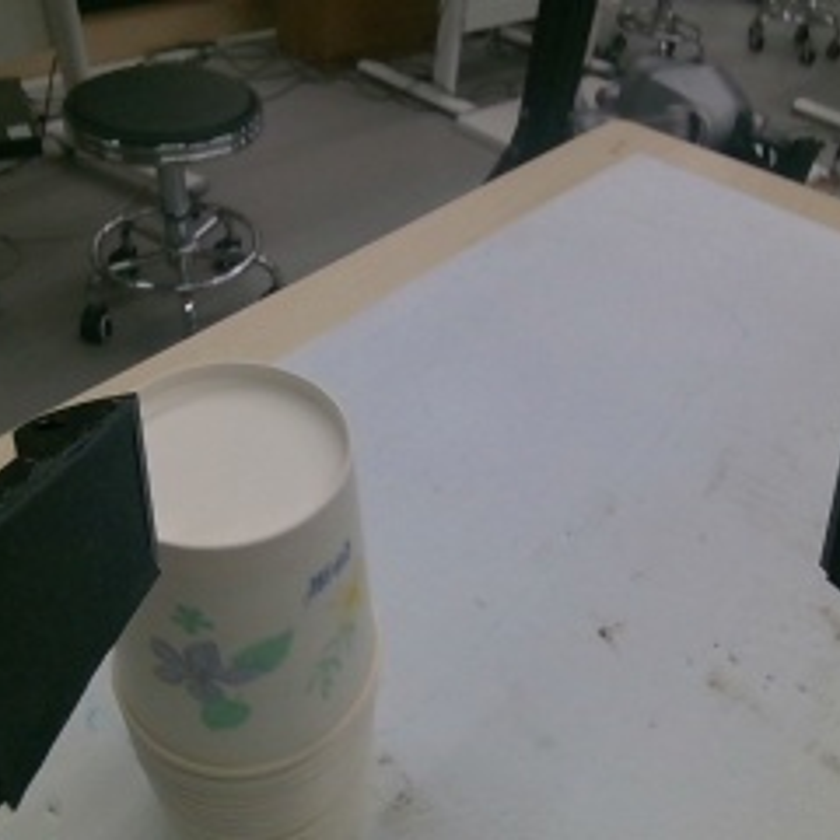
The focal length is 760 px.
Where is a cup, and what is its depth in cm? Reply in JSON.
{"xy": [246, 649], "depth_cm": 16.0}
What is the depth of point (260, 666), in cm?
16.4
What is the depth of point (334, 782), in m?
0.219
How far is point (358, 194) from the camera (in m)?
1.880
